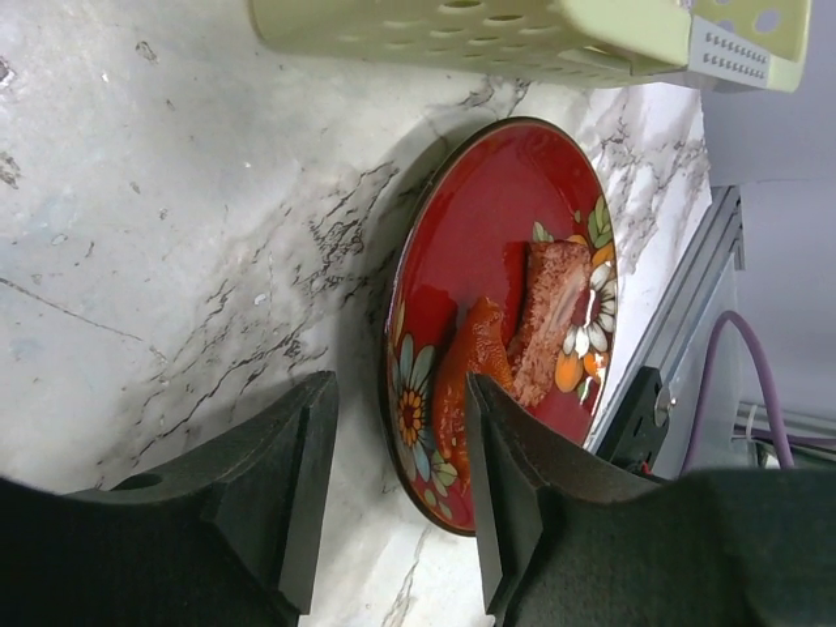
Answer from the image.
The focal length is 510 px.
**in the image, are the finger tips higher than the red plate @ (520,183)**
Nope.

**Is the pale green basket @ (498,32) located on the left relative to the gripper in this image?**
nope

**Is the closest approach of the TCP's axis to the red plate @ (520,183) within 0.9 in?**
nope

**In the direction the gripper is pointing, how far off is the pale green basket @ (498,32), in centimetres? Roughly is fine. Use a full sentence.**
The along-axis distance from the fingertips to the pale green basket @ (498,32) works out to 4 cm.

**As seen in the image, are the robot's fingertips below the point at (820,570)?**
Nope.

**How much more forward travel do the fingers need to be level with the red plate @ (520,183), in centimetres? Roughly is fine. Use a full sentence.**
Projected onto the approach axis, the distance from the fingertips to the red plate @ (520,183) comes to 9 cm.

